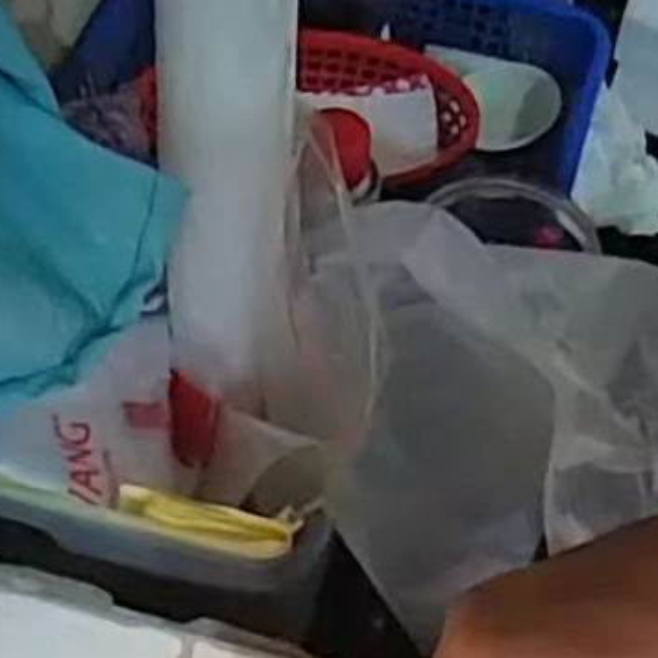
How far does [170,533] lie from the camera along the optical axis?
1.569ft

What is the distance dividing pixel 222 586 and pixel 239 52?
0.735 feet

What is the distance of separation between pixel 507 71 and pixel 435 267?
34.3 centimetres

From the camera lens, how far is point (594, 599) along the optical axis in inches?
13.50

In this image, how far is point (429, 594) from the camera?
0.48 meters

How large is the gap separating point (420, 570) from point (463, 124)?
38.1cm

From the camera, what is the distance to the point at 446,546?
0.49 m

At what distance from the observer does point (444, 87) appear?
790 mm

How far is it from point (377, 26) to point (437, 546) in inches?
18.21

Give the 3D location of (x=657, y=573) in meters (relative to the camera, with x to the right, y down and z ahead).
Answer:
(0.092, 0.069, 0.343)

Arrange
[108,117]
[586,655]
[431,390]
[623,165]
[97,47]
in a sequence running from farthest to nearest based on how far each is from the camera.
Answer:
[97,47] > [623,165] > [108,117] > [431,390] > [586,655]

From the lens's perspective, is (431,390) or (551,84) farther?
(551,84)

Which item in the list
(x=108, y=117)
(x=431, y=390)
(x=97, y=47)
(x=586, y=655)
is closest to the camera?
(x=586, y=655)

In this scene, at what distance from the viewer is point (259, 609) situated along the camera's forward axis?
0.48 m

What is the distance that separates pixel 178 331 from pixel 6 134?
18.9cm

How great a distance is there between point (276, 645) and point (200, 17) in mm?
259

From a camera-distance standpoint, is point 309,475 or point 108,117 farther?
point 108,117

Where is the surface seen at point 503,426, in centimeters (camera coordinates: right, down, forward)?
(7.8, 4.3, 54.1)

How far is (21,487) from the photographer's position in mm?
495

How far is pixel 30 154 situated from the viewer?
42.2 centimetres

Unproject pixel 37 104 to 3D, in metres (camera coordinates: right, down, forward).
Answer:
(-0.100, -0.077, 0.411)

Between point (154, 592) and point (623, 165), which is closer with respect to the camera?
point (154, 592)

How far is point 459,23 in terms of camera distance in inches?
31.79
